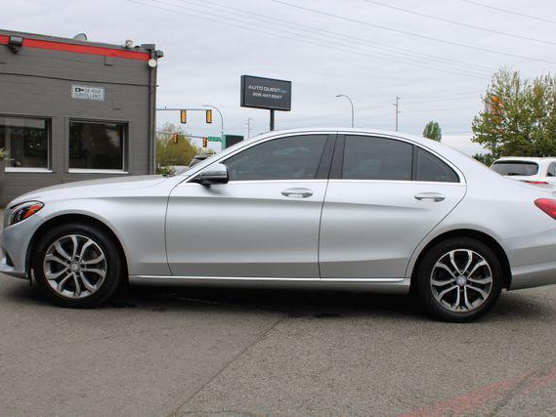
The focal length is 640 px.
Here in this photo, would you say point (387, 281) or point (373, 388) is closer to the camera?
point (373, 388)

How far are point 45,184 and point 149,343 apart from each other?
44.5ft

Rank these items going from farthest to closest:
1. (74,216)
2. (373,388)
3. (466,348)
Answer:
(74,216) → (466,348) → (373,388)

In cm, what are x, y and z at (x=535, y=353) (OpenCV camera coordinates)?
(181, 102, 445)

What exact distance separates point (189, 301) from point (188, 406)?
2.44 metres

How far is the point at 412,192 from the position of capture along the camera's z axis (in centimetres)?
521

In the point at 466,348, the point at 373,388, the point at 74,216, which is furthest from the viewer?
the point at 74,216

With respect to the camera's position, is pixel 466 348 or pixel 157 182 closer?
pixel 466 348

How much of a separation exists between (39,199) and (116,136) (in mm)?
13400

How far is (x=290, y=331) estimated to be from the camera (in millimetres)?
4870

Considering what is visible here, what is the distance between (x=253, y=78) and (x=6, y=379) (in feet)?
89.7

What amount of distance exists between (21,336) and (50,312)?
685mm

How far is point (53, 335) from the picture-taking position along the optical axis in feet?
15.1

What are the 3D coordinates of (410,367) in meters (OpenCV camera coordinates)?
(0.85, 1.02, 4.07)

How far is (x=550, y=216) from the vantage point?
5241 mm

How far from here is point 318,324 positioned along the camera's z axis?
16.7ft

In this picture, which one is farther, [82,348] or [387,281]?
[387,281]

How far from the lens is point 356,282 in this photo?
519 cm

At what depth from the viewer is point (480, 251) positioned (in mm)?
5144

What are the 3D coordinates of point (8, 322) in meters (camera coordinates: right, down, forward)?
(-2.07, 0.88, 4.93)

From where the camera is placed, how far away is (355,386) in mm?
3734

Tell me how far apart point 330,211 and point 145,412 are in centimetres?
240

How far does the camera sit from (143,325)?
16.2ft
